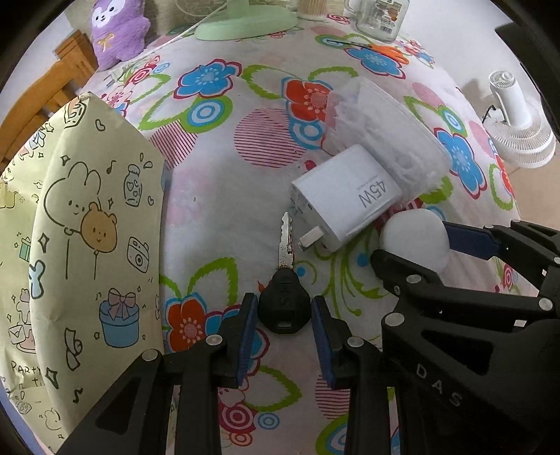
<question>Which has the larger depth value, pixel (443,184) or pixel (333,203)?</question>
<answer>pixel (443,184)</answer>
<question>Camera distance of the key at (284,298)? In centimetres, please.</question>
<answer>12.1 centimetres</answer>
<question>What's the depth of pixel (300,196) in this frame? In centimetres, please.</question>
<answer>11.9 centimetres</answer>
<question>Is the gap between the camera and pixel (233,301) smaller than 8 centimetres?</question>
<answer>nope</answer>
<question>Estimate how far pixel (300,196) lies from the key at (284,298) in the physical scene. In centimetres, please.</question>
<answer>5.8 centimetres</answer>
